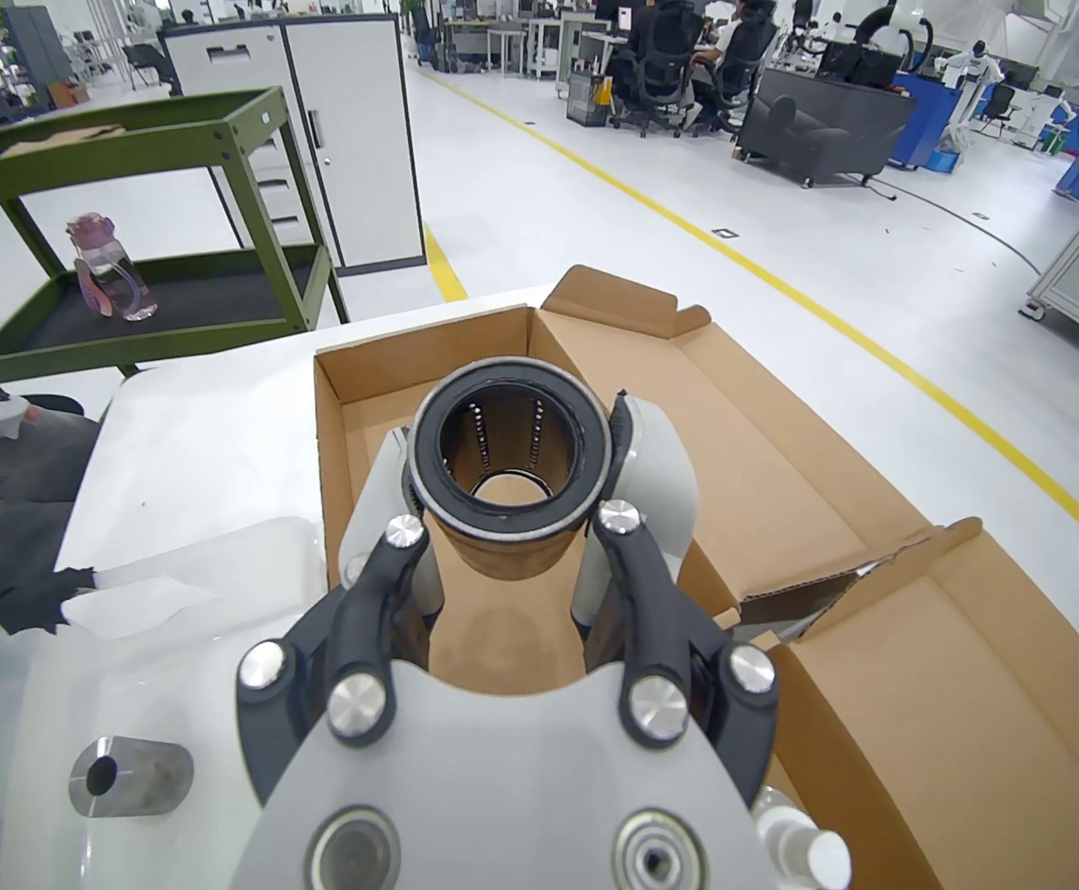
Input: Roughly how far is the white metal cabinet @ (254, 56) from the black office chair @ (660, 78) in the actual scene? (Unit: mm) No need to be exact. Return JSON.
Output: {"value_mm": 3347}
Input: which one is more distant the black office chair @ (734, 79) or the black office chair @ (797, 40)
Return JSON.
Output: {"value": "black office chair @ (734, 79)"}
